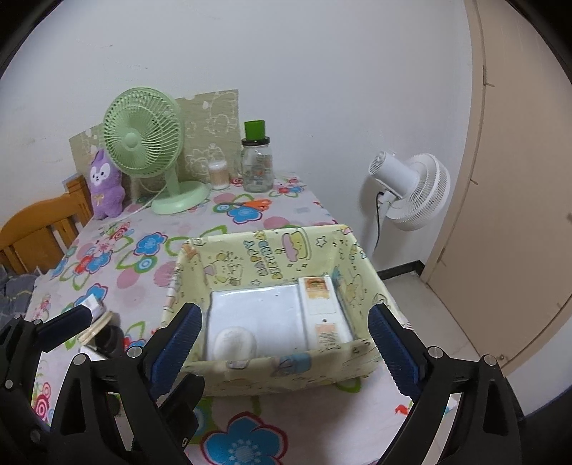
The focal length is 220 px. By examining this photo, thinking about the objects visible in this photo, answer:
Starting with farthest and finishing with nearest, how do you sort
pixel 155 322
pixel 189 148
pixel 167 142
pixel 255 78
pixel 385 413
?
pixel 189 148, pixel 255 78, pixel 167 142, pixel 155 322, pixel 385 413

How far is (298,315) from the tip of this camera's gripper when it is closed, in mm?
146

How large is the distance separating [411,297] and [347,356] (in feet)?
4.173

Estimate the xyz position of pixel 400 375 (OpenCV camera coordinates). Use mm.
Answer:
(46, 51, 67)

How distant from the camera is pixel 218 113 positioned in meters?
0.535

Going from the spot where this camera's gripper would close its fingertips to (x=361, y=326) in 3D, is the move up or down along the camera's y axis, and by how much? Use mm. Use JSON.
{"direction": "down", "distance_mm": 49}

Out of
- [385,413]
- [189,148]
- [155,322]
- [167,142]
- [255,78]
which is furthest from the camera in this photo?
[189,148]

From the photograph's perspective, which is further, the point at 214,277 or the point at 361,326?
the point at 214,277

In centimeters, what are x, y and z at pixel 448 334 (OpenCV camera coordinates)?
(93.3, 50.6, 92.0)

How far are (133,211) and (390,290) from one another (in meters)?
1.329

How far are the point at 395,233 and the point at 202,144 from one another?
0.944 m

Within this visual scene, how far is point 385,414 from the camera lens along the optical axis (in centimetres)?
16.1

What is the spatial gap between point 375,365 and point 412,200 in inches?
23.03

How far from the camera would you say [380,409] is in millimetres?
167

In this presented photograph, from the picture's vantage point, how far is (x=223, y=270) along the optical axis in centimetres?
26.5

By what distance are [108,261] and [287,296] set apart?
1.256 feet

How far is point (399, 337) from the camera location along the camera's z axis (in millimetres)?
77

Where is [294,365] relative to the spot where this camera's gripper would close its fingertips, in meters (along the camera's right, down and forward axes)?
(0.006, 0.044, 0.003)

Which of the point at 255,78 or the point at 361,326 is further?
the point at 255,78

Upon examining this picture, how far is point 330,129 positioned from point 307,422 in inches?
29.11

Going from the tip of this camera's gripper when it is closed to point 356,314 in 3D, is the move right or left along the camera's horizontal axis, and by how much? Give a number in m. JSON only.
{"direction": "right", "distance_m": 0.077}

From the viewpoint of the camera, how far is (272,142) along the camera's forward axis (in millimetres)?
628

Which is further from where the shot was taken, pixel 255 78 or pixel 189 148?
pixel 189 148

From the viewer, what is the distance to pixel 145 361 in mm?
62

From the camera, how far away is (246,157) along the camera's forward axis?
515mm

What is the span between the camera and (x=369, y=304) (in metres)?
0.193

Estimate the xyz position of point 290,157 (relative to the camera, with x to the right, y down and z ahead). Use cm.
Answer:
(1.9, -28.0, 67.1)
